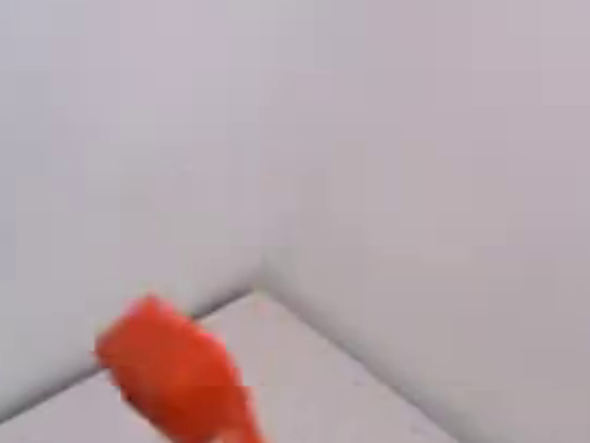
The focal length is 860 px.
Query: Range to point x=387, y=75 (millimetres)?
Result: It's about 954 millimetres away.
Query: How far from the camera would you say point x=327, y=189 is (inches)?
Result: Point x=327, y=189 sits about 40 inches away.
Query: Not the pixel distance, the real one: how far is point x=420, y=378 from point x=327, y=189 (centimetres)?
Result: I'd say 25 centimetres.
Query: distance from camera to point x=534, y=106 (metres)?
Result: Close to 0.88 metres.
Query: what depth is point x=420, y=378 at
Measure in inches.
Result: It's 40 inches away.
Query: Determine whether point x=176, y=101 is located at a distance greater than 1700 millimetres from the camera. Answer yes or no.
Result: no
